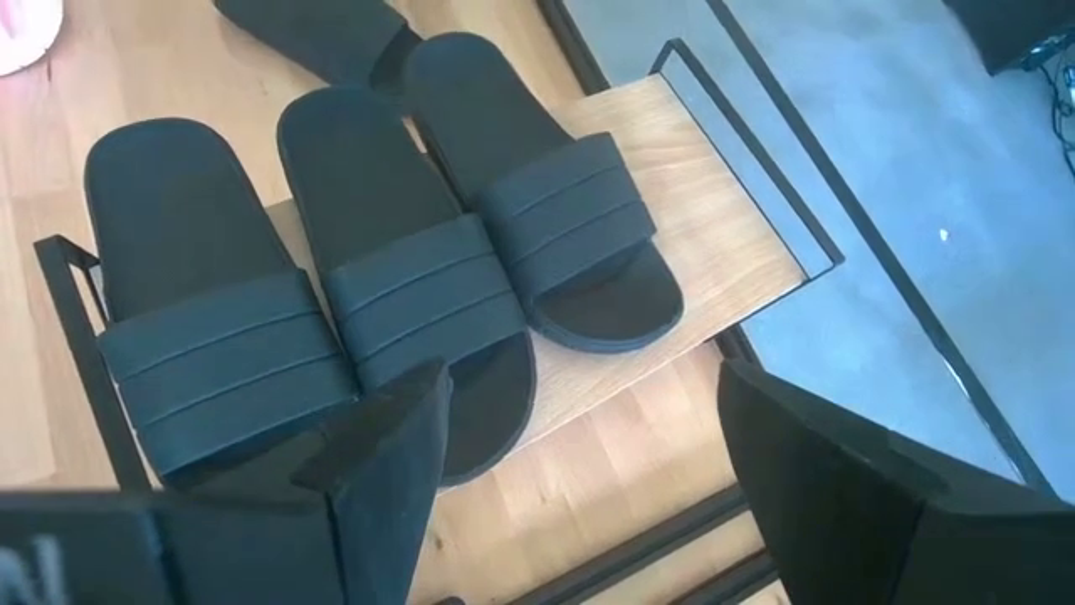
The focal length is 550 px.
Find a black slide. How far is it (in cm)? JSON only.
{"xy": [424, 303], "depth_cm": 23.6}
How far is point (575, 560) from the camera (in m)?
0.42
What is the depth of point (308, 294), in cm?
22.6
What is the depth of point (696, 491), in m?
0.46
